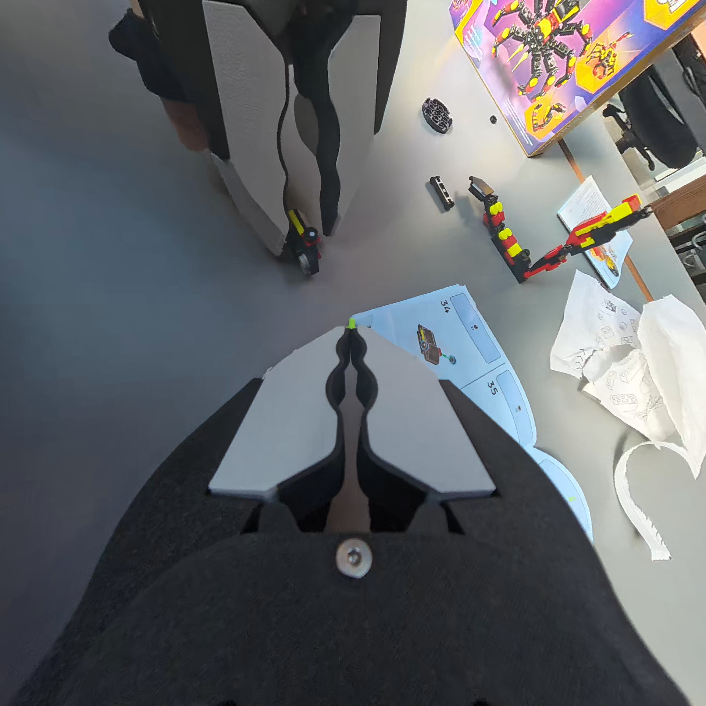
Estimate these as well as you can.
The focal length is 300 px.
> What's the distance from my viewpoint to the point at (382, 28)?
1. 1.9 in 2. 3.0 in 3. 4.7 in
3
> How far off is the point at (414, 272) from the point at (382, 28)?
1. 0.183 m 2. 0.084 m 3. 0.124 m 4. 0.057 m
3
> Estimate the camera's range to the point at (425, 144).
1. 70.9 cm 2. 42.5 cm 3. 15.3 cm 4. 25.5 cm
4
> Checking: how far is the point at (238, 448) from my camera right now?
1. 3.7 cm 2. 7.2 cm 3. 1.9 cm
2
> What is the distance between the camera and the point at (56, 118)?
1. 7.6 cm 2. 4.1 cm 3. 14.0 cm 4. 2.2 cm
3
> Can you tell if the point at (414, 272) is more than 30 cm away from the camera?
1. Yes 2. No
2
